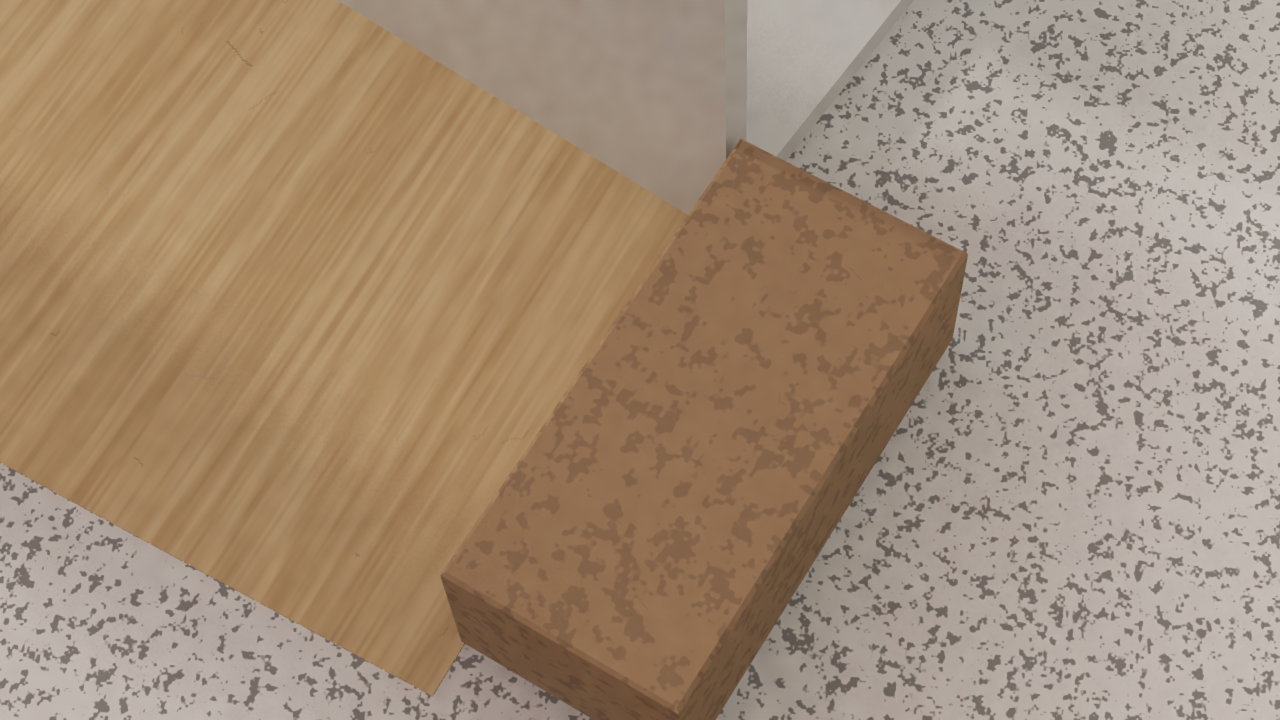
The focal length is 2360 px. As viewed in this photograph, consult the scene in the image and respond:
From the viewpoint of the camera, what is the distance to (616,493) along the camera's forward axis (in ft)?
1.342

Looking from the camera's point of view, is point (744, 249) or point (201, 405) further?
point (201, 405)

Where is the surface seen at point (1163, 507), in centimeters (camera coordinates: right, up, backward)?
(9.8, -2.8, -44.4)

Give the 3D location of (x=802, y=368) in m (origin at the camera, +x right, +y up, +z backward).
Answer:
(0.029, -0.002, -0.418)

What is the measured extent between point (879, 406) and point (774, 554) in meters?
0.037

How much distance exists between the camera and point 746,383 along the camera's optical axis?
41.7cm

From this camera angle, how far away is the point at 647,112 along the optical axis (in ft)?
1.473

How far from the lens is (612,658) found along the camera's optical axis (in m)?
0.396

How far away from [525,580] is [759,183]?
0.087 meters

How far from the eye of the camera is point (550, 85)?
1.531 feet

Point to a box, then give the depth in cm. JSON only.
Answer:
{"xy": [707, 446], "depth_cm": 41.2}

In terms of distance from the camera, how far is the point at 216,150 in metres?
0.485

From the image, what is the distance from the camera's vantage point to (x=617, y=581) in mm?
402

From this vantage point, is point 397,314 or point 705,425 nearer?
point 705,425

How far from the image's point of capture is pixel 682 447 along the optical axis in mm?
412

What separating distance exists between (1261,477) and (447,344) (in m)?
0.158

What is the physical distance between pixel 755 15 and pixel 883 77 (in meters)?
0.029

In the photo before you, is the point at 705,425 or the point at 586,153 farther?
the point at 586,153
